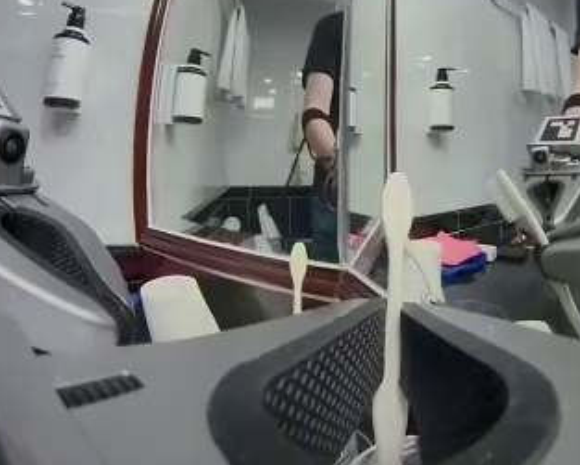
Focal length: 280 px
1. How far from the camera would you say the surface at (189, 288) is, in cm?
Somewhere near 34.9cm.
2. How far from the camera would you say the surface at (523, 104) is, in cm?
Somewhere near 67.7cm.
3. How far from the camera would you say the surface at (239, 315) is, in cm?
Somewhere near 40.2cm.
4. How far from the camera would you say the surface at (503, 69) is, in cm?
Somewhere near 62.1cm.
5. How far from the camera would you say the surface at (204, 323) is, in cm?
Somewhere near 34.8cm.
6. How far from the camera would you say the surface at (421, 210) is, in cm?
Somewhere near 66.0cm.
